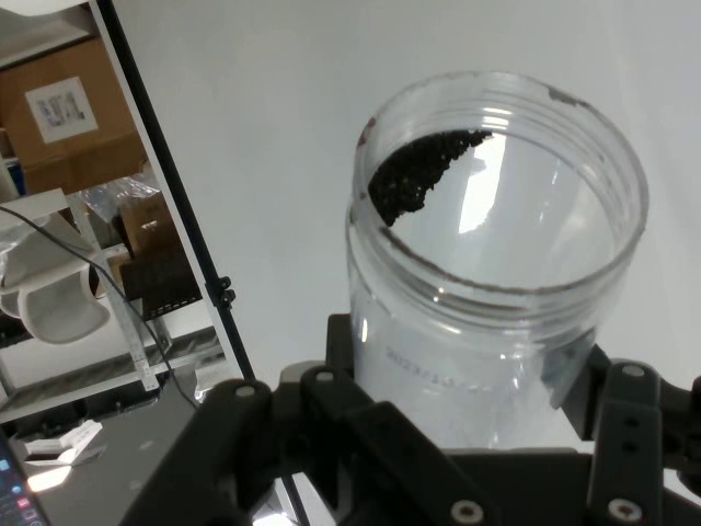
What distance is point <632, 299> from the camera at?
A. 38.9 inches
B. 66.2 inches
A
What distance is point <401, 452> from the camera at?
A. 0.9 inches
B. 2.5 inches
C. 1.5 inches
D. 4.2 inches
D
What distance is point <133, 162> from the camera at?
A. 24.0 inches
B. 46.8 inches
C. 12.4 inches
B
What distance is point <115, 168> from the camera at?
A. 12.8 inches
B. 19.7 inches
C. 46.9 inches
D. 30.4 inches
C
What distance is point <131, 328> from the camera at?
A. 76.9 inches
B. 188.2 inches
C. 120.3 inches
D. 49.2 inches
C
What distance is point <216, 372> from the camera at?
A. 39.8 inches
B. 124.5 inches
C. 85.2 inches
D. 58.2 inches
B
